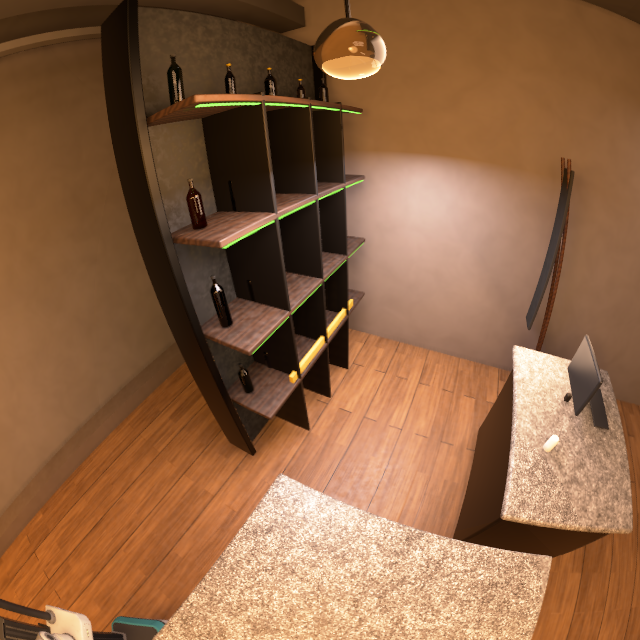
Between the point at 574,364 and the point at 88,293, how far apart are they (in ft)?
13.472

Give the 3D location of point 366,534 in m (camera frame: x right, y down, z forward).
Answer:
(0.194, 0.894, 0.959)

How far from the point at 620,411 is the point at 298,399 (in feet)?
12.874

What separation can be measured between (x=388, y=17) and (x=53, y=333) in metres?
4.238

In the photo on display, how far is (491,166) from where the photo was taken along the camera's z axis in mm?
1903

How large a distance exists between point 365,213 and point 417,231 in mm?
556

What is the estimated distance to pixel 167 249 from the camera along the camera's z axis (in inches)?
47.35

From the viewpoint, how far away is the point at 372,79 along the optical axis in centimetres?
190.7

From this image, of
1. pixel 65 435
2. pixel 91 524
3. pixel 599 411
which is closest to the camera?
pixel 599 411

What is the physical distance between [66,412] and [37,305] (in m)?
1.204

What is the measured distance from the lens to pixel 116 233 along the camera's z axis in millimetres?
2384

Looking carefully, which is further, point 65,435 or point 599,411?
point 65,435

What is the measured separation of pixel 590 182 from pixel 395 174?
184.1 cm

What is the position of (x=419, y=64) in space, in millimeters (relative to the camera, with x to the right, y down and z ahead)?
(839, -2153, 1646)

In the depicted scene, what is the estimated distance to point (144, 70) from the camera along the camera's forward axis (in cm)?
79.0

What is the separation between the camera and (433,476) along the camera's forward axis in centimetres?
206.0

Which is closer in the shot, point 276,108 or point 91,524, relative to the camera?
point 276,108

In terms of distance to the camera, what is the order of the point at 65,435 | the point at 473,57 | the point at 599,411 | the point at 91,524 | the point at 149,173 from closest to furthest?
the point at 149,173 → the point at 599,411 → the point at 473,57 → the point at 91,524 → the point at 65,435

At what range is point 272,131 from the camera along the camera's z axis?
1513 mm

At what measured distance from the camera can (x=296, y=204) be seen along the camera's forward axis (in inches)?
58.87

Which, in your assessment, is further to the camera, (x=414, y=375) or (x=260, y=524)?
(x=414, y=375)

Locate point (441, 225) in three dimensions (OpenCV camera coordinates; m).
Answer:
(1.143, -0.889, 2.446)

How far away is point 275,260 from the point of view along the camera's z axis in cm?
153.2
